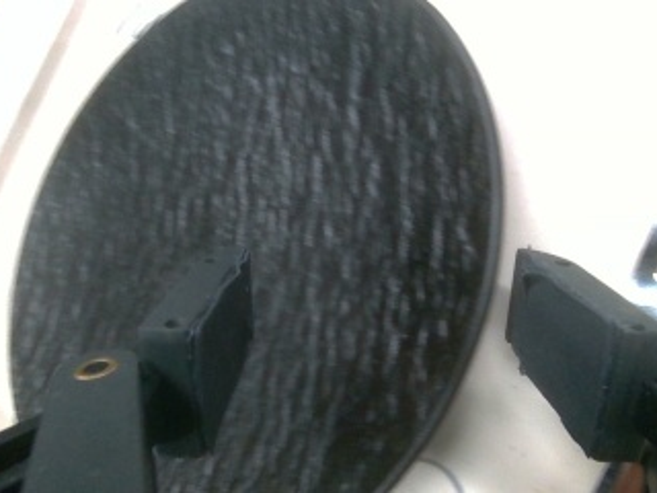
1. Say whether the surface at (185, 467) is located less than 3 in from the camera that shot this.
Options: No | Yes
No
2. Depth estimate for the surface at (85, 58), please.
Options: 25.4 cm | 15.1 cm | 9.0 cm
25.4 cm
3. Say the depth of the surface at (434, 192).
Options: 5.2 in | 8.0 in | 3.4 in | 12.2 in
5.2 in
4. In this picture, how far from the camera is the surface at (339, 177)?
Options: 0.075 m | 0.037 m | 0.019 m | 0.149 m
0.149 m
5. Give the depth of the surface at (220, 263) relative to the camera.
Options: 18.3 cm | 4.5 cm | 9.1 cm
9.1 cm
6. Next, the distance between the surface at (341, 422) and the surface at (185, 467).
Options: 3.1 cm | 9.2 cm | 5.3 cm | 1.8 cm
5.3 cm
